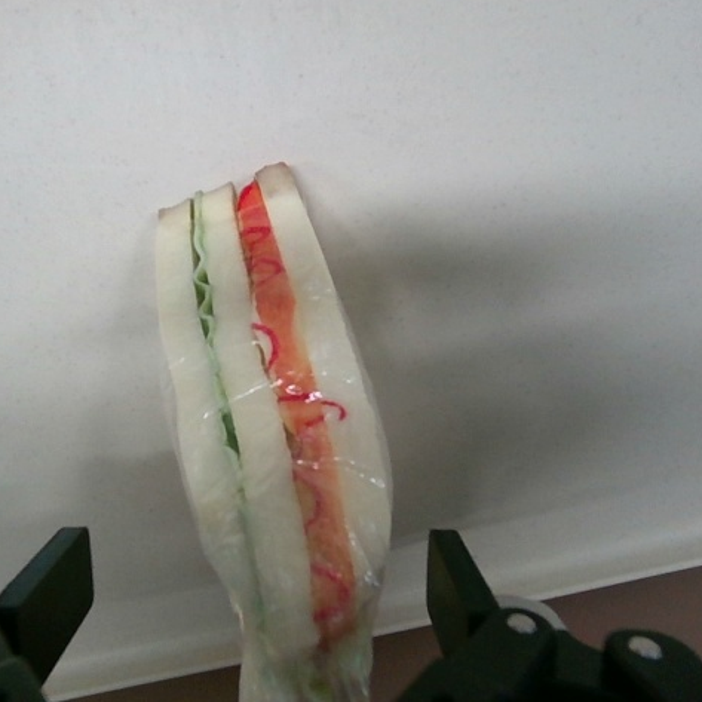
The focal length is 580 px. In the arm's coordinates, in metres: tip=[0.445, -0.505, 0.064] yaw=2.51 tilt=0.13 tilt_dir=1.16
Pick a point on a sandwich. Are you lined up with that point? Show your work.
Sandwich: at (275, 437)
Where the gripper would land: (264, 537)
Error right in the picture: about 0.004 m
Error up in the picture: about 0.037 m
Picture right, in the arm's axes = (cos(yaw), sin(yaw)) = (cos(2.51), sin(2.51)) = (-0.807, 0.590)
Picture up, in the arm's axes = (-sin(yaw), cos(yaw)) = (-0.590, -0.807)
Move = error right * picture right + error up * picture up = 0.004 * (-0.807, 0.590) + 0.037 * (-0.590, -0.807) = (-0.025, -0.027) m
Goal = tip + move = (0.445, -0.505) + (-0.025, -0.027) = (0.420, -0.532) m
Length of the move = sqrt((-0.025)^2 + (-0.027)^2) = 0.037 m
Lined up (within 0.02 m)? 0.037 >= 0.02, so no
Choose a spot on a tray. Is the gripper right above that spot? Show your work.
Tray: at (8, 212)
Where the gripper would land: (264, 537)
Error right in the picture: about -0.086 m
Error up in the picture: about 0.088 m
Picture right, in the arm's axes = (cos(yaw), sin(yaw)) = (cos(2.51), sin(2.51)) = (-0.807, 0.590)
Picture up, in the arm's axes = (-sin(yaw), cos(yaw)) = (-0.590, -0.807)
Move = error right * picture right + error up * picture up = -0.086 * (-0.807, 0.590) + 0.088 * (-0.590, -0.807) = (0.017, -0.122) m
Goal = tip + move = (0.445, -0.505) + (0.017, -0.122) = (0.462, -0.627) m
Length of the move = sqrt(0.017^2 + (-0.122)^2) = 0.123 m
Lined up (within 0.02 m)? 0.123 >= 0.02, so no
